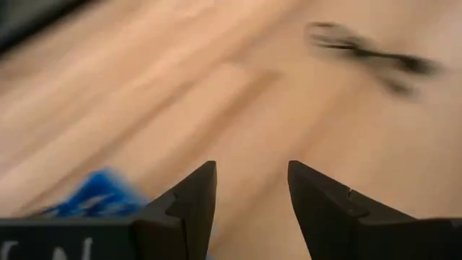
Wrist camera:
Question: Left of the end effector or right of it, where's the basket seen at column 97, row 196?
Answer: Pretty sure it's left.

